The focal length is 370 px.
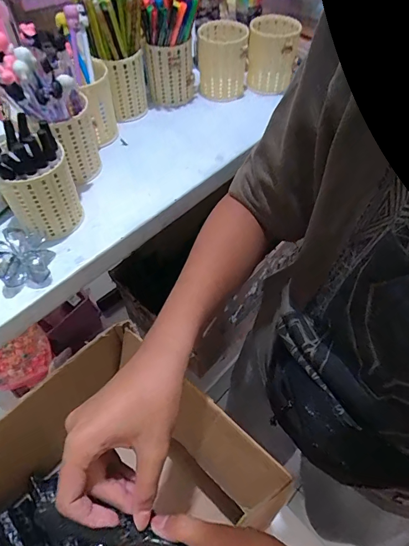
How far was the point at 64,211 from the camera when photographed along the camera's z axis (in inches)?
18.36

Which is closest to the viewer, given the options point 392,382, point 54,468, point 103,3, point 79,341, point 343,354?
point 392,382

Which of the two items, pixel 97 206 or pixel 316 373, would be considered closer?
pixel 316 373

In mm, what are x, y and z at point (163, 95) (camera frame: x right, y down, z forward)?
(-71, -311, 654)

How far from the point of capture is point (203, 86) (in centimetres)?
67.9

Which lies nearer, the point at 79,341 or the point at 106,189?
the point at 106,189

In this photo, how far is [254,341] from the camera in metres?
0.619

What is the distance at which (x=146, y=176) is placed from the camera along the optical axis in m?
0.564

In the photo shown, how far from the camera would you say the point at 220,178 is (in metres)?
0.579

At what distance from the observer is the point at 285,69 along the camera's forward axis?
2.194 ft

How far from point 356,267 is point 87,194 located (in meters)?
0.371

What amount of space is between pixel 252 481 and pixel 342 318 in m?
0.264

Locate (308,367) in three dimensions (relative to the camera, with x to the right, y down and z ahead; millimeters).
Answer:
(125, 113, 448)

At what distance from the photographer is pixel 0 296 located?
43.4 centimetres

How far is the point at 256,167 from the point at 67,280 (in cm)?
26.2

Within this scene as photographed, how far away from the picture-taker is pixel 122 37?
1.809ft

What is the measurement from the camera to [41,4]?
5.398ft

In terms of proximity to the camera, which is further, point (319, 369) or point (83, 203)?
point (83, 203)

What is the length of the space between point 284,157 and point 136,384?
10.60 inches

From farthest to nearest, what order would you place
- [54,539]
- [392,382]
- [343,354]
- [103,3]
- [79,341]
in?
[79,341] → [54,539] → [103,3] → [343,354] → [392,382]

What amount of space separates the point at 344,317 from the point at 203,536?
239 millimetres

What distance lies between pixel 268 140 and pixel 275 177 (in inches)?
1.60

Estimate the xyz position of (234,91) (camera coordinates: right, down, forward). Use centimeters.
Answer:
(5.4, -32.7, 67.3)
